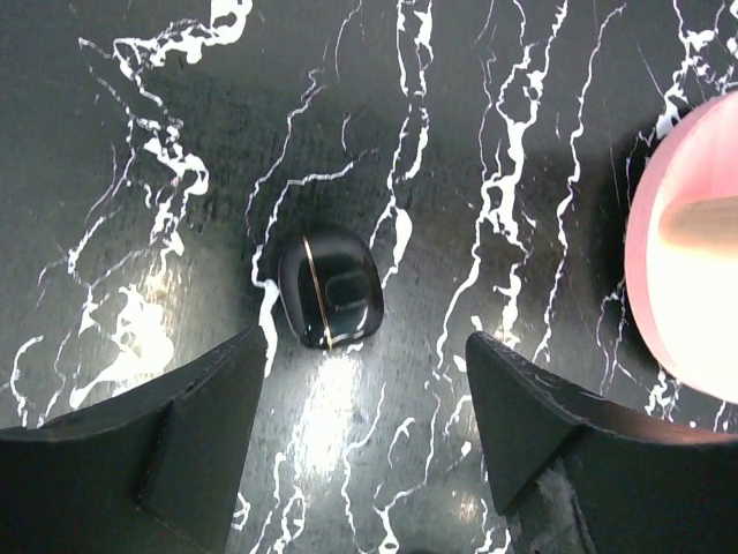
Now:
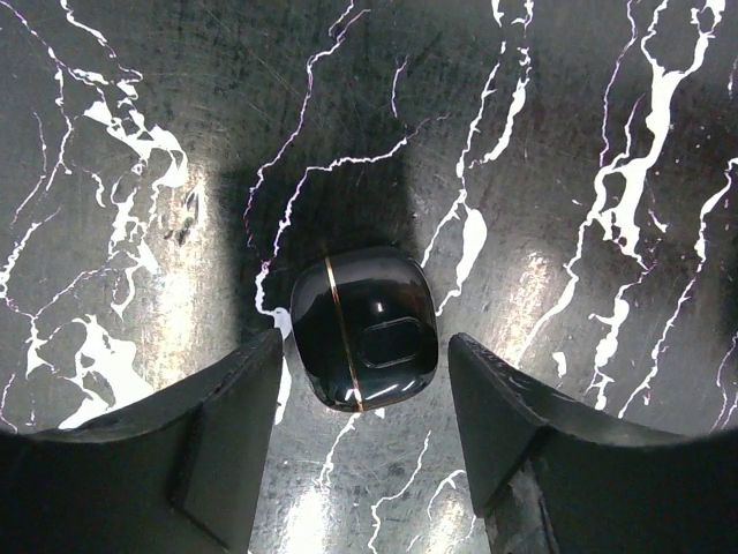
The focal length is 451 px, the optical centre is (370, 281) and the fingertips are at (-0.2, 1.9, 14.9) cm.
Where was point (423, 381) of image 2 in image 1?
[374, 323]
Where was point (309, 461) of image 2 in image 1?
[291, 407]
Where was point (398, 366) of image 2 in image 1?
[355, 309]
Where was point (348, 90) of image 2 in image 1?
[314, 133]
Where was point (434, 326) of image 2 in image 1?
[380, 291]
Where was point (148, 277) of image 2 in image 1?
[176, 257]
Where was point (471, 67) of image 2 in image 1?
[391, 119]
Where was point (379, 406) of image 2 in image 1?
[343, 346]
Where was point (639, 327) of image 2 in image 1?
[531, 297]
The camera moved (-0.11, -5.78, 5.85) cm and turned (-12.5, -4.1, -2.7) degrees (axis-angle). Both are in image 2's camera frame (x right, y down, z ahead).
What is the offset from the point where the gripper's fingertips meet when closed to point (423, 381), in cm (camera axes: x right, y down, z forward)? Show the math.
In image 1: (374, 323)
Lens distortion: small
Without the rotation = (374, 323) rotated by (12.5, 4.1, 2.7) degrees = (407, 225)
Shift in y = 225 − 381 = -156 px
Pixels from centre = 225 − 281 = -56 px
Depth = (focal length × move down − pixels from centre × move ahead) ÷ shift = (451 × (-5.78) − (-56) × 5.85) ÷ (-156) = (-2606.78 − (-327.6)) ÷ (-156) = -2279.18 ÷ (-156) = 14.6 cm
Right of the camera = (x − centre x) × depth ÷ focal length = (423 − 370) × 14.6 ÷ 451 = 1.7 cm
Down from the camera = (y − centre y) × depth ÷ focal length = (381 − 281) × 14.6 ÷ 451 = 3.2 cm
From the fingertips = (right, down, depth) − fingertips = (1.7, 3.2, 14.6) − (-0.2, 1.9, 14.9) = (1.9, 1.3, -0.3) cm
Between the fingers? yes
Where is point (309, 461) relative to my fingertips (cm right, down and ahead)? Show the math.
In image 1: (291, 407)
Lens distortion: small
Without the rotation = (291, 407) rotated by (12.5, 4.1, 2.7) degrees = (323, 302)
Shift in y = 302 − 461 = -159 px
Pixels from centre = 302 − 281 = 21 px
Depth = (focal length × move down − pixels from centre × move ahead) ÷ shift = (451 × (-5.78) − 21 × 5.85) ÷ (-159) = (-2606.78 − 122.85) ÷ (-159) = -2729.63 ÷ (-159) = 17.2 cm
Right of the camera = (x − centre x) × depth ÷ focal length = (309 − 370) × 17.2 ÷ 451 = -2.3 cm
Down from the camera = (y − centre y) × depth ÷ focal length = (461 − 281) × 17.2 ÷ 451 = 6.9 cm
From the fingertips = (right, down, depth) − fingertips = (-2.3, 6.9, 17.2) − (-0.2, 1.9, 14.9) = (-2.1, 5.0, 2.3) cm
Between the fingers? no
